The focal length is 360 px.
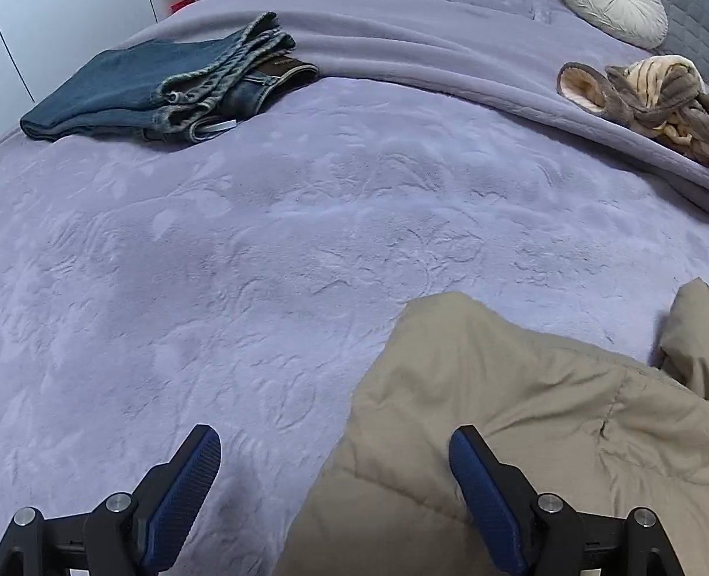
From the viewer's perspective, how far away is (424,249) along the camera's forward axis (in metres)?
0.208

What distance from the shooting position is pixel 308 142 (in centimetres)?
26.9

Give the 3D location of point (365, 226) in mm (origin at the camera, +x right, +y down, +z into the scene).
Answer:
(7, -37, 215)

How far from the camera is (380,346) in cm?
17.5

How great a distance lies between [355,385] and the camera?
16.2 centimetres

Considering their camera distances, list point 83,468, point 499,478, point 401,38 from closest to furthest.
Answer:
point 499,478 → point 83,468 → point 401,38

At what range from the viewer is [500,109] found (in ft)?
1.058

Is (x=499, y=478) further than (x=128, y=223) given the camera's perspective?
No

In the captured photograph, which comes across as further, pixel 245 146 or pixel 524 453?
pixel 245 146

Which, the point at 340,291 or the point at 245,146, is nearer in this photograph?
the point at 340,291

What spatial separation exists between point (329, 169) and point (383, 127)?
0.077 metres

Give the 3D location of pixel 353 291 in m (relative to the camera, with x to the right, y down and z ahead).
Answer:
(0.000, 0.002, 0.190)

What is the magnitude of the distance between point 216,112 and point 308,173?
0.487ft

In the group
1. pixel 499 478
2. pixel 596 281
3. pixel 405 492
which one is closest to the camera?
pixel 499 478

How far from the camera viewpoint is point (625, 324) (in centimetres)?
18.4

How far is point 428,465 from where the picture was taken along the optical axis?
10.6 centimetres

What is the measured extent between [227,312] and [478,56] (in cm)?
41.7

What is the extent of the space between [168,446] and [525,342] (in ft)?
0.536

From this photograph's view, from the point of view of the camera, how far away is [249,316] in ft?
0.581

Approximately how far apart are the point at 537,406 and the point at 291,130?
27.2cm

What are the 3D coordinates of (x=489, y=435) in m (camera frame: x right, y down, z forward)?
(0.051, 0.053, 0.117)

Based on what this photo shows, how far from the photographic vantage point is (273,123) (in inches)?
11.65

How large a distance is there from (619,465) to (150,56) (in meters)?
0.631
